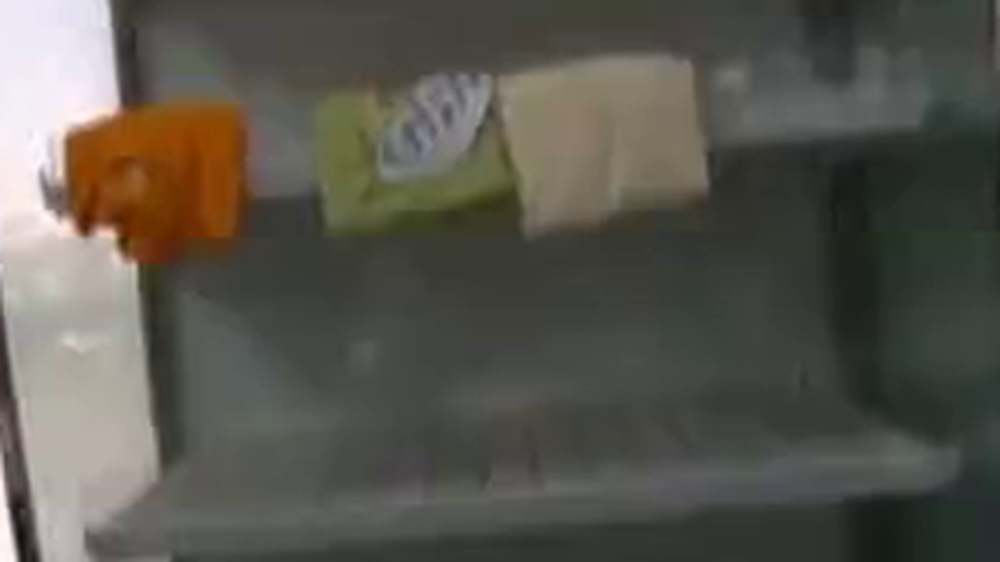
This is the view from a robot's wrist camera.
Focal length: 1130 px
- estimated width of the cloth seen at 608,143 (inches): 7.3
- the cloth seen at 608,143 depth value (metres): 1.103
